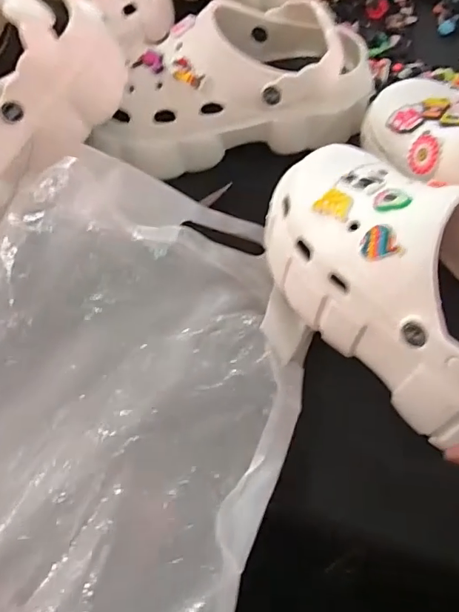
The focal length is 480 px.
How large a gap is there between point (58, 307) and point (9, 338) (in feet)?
0.130

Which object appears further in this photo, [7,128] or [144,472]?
[7,128]

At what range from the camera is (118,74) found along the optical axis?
40.8cm

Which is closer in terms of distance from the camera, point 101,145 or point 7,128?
point 7,128

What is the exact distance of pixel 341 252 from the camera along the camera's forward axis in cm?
30.2

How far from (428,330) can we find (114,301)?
0.769 feet

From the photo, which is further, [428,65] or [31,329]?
[428,65]

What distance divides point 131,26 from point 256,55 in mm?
143

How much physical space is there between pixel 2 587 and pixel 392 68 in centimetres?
56.6

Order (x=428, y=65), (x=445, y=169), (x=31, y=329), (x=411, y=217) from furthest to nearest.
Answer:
(x=428, y=65) → (x=31, y=329) → (x=445, y=169) → (x=411, y=217)

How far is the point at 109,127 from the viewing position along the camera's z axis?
432 mm

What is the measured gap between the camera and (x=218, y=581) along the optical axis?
0.269 m

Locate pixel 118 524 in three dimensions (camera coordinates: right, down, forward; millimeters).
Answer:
(-62, 125, 281)

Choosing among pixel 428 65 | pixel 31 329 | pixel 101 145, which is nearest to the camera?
pixel 31 329

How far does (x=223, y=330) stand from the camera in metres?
0.347

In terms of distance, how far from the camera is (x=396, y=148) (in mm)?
366

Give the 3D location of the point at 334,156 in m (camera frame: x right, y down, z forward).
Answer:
(0.080, -0.111, 0.353)

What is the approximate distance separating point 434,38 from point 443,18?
0.131ft

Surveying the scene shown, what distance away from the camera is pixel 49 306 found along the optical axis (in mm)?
373

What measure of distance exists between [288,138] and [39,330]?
0.263 metres

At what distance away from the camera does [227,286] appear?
1.264ft

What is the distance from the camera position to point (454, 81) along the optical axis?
50.2cm

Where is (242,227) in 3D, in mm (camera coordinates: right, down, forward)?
(13, -65, 399)
